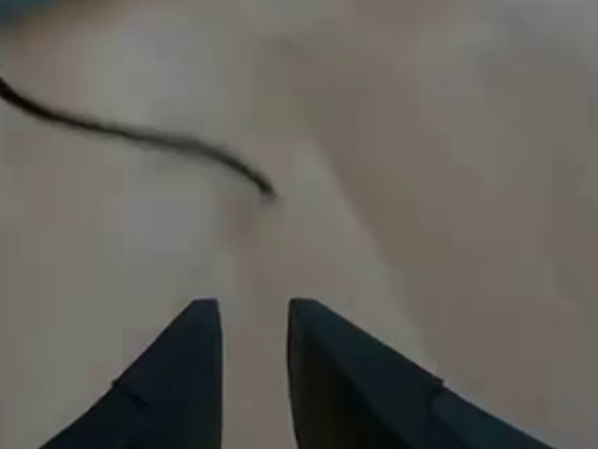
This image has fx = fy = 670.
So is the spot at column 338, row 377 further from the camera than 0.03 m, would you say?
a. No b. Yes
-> b.
